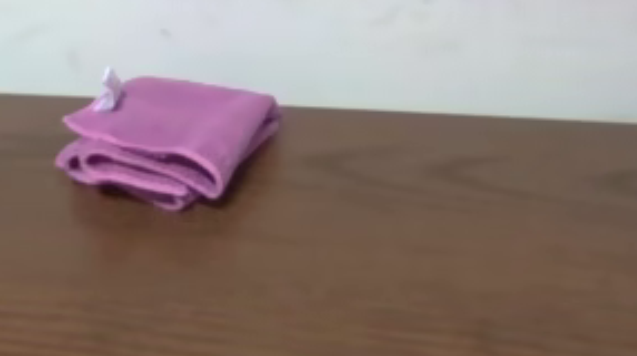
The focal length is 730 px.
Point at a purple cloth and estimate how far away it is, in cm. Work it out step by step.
Location: (163, 147)
Edges: (71, 127), (249, 157)
Span in the image = √((249 − 71)² + (157 − 127)²) = 181 px
Physical span ≈ 11.8 cm
Distance = focal length × physical span ÷ span in the image = 730 × 11.8 ÷ 181 = 47.6 cm
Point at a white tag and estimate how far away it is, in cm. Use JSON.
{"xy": [108, 101], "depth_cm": 50.0}
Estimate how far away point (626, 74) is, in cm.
57.6
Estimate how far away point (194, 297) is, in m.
0.40
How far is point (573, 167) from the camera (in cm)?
51.3
